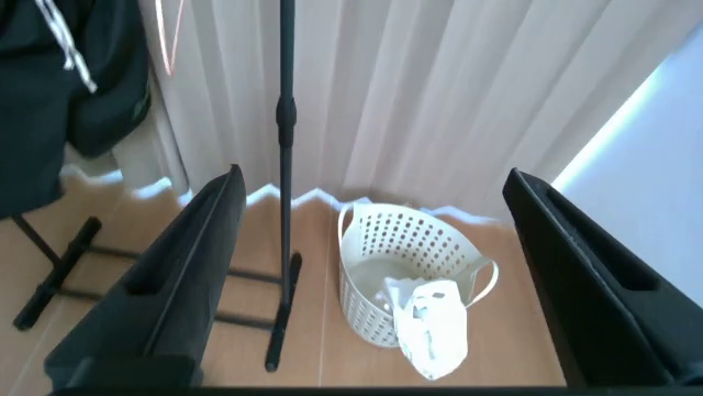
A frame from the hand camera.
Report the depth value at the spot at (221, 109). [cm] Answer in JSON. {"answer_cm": 122.4}
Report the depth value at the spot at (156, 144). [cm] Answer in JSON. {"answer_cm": 134.7}
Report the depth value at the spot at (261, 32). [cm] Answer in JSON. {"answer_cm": 101.7}
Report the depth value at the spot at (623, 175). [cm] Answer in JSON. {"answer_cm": 112.3}
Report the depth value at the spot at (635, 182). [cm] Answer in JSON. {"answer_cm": 107.7}
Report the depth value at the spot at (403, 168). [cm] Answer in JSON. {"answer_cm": 144.0}
